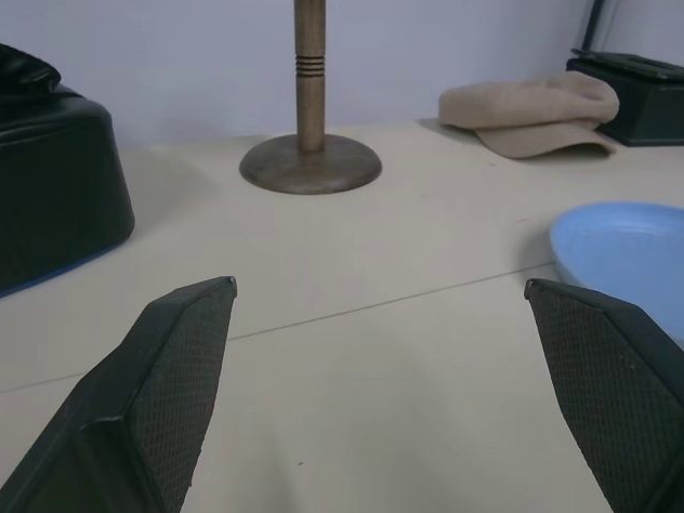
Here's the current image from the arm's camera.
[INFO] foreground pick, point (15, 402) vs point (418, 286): point (15, 402)
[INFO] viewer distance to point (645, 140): 22.2 in
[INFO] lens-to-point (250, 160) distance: 18.7 in
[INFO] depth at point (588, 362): 3.1 in
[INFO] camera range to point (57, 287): 11.8 in
